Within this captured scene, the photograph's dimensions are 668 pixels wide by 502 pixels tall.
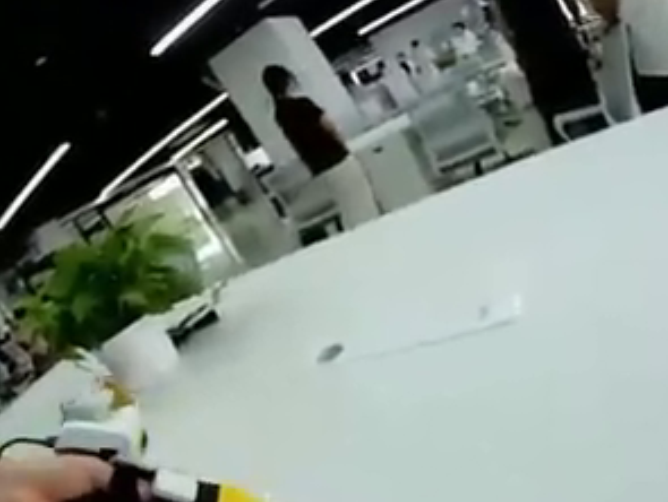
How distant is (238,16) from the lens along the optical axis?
537.9 centimetres

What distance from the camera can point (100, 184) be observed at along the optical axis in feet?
18.428

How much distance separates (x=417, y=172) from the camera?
3.288 m

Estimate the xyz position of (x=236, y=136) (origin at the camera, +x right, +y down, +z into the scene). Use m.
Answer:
(-1.239, -1.555, 6.213)

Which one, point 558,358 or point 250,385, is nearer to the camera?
point 558,358

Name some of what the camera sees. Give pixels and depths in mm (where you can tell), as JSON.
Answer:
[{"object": "leafy potted plant", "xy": [121, 295], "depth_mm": 803}, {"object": "broad white table", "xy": [660, 385]}]

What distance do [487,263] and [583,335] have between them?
24.9 cm

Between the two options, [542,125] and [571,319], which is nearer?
[571,319]

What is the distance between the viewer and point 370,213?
3357 mm

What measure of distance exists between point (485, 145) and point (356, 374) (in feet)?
9.455

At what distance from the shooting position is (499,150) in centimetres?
307.7

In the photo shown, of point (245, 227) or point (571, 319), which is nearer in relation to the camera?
point (571, 319)

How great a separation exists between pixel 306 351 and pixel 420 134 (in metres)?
2.853

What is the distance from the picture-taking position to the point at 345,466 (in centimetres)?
39.2

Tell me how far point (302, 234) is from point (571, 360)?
362.3 cm

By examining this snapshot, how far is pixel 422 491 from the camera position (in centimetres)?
32.3

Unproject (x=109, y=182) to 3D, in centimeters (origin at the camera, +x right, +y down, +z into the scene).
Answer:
(-280.7, -96.6, 562.2)

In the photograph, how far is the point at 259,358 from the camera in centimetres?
73.0
